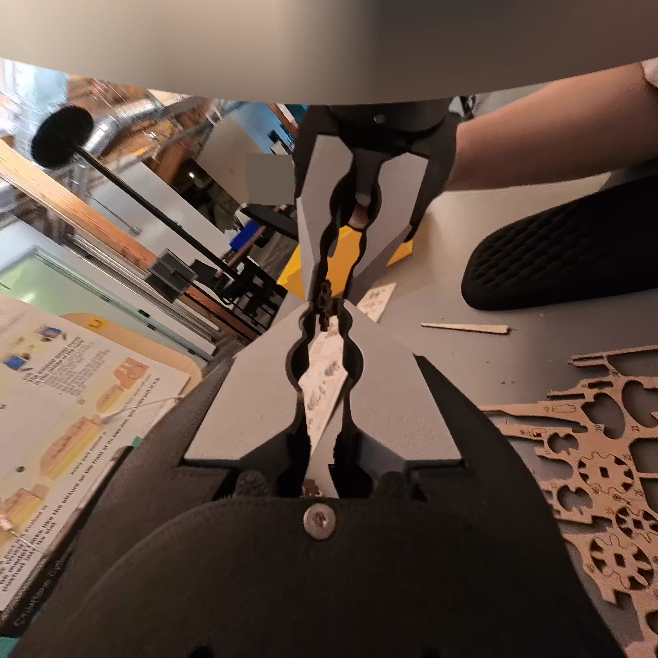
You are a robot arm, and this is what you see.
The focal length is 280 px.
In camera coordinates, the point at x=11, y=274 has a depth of 311.5 centimetres.
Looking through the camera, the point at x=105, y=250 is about 410.6 centimetres away.
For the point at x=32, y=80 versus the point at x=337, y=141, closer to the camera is the point at x=337, y=141.
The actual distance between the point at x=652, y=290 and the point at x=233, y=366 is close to 29.8 centimetres.
